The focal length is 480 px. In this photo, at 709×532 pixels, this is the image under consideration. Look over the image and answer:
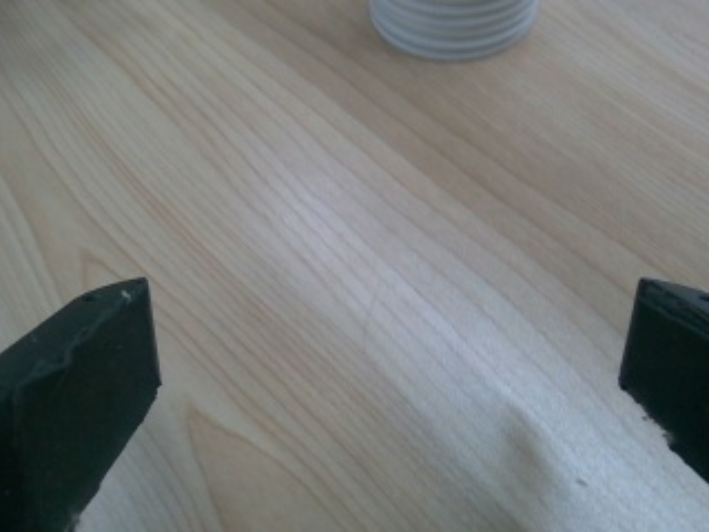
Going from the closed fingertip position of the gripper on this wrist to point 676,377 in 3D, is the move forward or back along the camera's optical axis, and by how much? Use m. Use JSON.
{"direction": "back", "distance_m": 0.035}

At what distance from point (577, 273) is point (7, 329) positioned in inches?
7.29

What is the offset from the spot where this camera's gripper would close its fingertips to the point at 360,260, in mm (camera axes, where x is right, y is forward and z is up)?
(-5, 46, 8)

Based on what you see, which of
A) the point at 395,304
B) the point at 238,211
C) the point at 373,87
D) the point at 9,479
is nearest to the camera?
the point at 9,479

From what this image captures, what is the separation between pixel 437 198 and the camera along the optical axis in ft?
0.551

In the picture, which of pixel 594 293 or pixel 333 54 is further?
pixel 333 54

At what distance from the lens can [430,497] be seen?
0.125m

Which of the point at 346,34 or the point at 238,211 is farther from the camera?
the point at 346,34

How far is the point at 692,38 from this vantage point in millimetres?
195

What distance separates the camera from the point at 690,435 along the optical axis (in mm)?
77

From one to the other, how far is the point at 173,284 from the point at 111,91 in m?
0.105

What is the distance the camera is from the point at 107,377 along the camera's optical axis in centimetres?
7.3

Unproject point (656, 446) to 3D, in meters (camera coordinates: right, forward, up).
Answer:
(0.079, 0.127, -0.047)

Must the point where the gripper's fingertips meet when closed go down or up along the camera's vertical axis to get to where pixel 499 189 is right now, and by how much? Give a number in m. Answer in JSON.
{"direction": "up", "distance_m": 0.033}

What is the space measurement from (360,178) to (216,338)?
0.075 metres

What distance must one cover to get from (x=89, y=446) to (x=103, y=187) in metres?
0.139

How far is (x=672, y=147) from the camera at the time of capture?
171mm

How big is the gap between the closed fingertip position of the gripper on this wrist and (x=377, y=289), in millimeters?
41

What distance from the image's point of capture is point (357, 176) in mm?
175

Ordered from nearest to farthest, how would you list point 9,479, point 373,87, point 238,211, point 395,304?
point 9,479
point 395,304
point 238,211
point 373,87

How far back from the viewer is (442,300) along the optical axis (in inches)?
5.92

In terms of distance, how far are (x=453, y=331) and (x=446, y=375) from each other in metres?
0.014

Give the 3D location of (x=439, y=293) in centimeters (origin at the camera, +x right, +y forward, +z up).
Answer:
(2.7, 15.1, -0.9)

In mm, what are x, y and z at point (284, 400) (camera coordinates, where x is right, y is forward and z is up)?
(-20, 139, -39)

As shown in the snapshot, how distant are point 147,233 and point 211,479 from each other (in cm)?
8.7

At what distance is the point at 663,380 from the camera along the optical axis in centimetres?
8.1

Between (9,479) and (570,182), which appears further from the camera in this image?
(570,182)
